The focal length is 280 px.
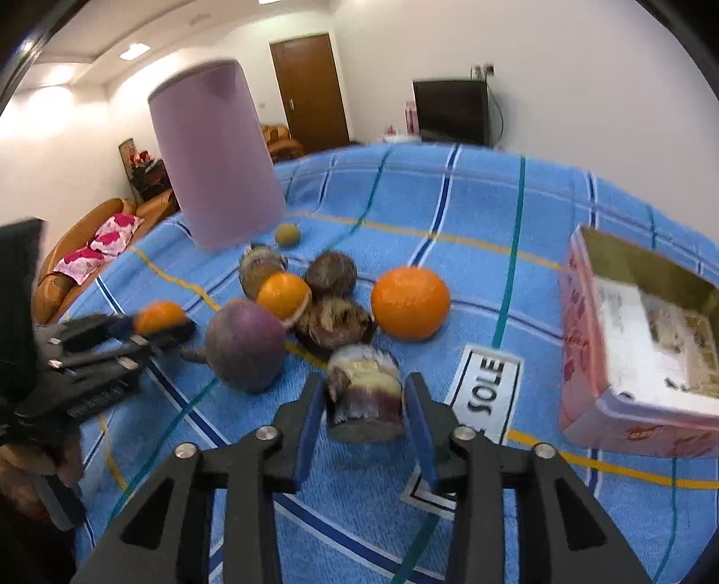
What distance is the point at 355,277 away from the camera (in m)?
0.193

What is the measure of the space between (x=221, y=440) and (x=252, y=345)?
6.2 centimetres

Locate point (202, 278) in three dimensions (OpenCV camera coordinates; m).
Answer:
(-0.164, -0.032, 0.249)

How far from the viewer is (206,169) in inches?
9.23

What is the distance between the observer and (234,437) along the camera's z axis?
13.0 centimetres

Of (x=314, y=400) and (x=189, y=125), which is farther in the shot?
(x=189, y=125)

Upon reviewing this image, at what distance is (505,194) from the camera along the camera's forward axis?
0.223 meters

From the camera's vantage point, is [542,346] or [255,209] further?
[255,209]

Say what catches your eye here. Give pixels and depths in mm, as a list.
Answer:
- dark brown ball (332, 272): 190 mm
- pink box (580, 349): 111 mm
- frayed husk (334, 326): 152 mm
- purple round root (244, 345): 126 mm

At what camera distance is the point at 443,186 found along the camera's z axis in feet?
0.829

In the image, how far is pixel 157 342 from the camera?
13.4 cm

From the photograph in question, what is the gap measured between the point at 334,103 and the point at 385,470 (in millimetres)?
4552

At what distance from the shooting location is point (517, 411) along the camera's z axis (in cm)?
11.8

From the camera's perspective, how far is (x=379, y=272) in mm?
214

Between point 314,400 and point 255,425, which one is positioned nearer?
point 314,400

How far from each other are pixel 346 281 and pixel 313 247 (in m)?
0.085

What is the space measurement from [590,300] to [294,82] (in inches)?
177.54

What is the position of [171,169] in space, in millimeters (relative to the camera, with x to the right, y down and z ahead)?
(-221, -163, 232)
